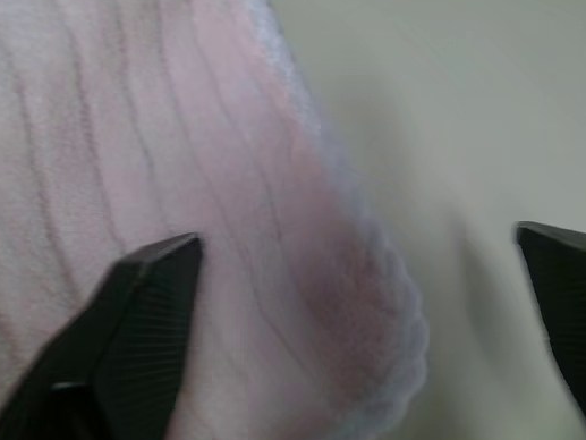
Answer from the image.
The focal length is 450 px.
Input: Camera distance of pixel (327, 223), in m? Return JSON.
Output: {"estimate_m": 0.11}
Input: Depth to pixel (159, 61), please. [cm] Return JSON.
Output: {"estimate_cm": 12}
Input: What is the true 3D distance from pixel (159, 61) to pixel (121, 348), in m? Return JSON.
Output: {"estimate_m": 0.09}
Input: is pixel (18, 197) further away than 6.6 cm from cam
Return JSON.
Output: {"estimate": true}
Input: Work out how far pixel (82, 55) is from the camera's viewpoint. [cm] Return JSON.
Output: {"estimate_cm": 12}
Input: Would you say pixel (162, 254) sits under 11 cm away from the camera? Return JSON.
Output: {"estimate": true}
